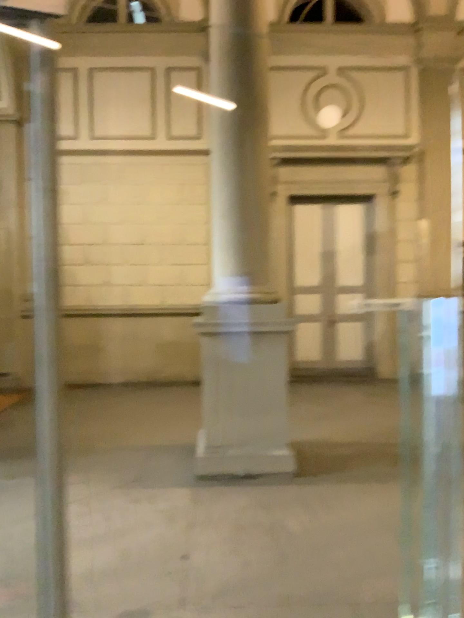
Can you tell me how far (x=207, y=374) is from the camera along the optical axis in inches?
174

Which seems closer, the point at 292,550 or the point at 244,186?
the point at 292,550

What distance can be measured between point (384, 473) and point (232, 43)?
12.6 feet

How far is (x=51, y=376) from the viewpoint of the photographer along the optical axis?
4.67 ft

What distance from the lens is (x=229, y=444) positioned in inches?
174

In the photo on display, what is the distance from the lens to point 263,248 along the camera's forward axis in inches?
179

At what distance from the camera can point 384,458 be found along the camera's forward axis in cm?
461

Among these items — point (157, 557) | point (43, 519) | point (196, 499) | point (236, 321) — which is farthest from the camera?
point (236, 321)

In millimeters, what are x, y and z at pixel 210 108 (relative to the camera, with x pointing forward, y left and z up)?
(4469, 195, 1708)

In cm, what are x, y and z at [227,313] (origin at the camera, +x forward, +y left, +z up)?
(439, 5, -6)

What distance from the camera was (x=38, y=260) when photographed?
1404 millimetres

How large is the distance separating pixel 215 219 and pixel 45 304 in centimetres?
323

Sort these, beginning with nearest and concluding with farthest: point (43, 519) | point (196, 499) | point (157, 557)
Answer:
point (43, 519) → point (157, 557) → point (196, 499)

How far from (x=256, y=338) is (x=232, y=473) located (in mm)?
1149

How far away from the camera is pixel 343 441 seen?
493 cm

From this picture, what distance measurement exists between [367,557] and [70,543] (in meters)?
1.79

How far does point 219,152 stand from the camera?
4.49 m

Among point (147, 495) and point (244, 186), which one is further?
point (244, 186)

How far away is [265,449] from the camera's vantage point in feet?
14.5

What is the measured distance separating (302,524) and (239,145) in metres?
3.06

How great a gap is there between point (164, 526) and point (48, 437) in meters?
2.32

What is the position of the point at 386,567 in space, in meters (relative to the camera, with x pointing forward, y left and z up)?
(2.89, -0.85, -1.45)
